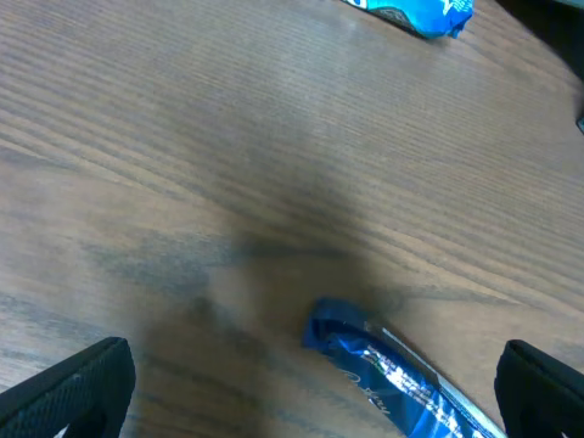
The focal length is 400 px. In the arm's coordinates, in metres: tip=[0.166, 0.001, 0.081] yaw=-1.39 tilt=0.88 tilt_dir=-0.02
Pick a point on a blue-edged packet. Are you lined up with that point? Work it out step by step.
Blue-edged packet: at (408, 389)
Spot straight below the gripper: (258, 371)
Error right in the picture ≈ 0.064 m
Error up in the picture ≈ -0.007 m
Picture right, in the arm's axes = (cos(yaw), sin(yaw)) = (cos(-1.39), sin(-1.39)) = (0.180, -0.984)
Picture up, in the arm's axes = (-sin(yaw), cos(yaw)) = (0.984, 0.180)
Move = error right × picture right + error up × picture up = 0.064 × (0.180, -0.984) + (-0.007) × (0.984, 0.180) = (0.005, -0.064) m
New position = tip + move = (0.166, 0.001) + (0.005, -0.064) = (0.171, -0.063) m
Distance to move = √(0.005² + (-0.064)²) = 0.064 m
Lined up (within 0.02 m)? 0.064 ≥ 0.02, so no
